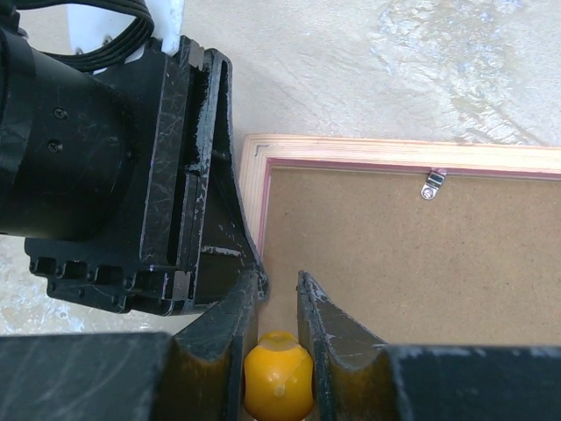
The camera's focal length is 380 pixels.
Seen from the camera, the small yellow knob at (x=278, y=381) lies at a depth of 0.08 m.
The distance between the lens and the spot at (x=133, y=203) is 0.12 m.
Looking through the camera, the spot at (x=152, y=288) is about 0.13 m away.
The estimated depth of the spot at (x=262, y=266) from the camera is 0.20 m.
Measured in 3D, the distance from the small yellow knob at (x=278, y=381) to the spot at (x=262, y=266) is 0.12 m.
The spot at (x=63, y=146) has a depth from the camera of 0.11 m.
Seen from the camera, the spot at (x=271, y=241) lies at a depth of 0.22 m.
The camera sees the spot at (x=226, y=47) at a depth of 0.26 m.
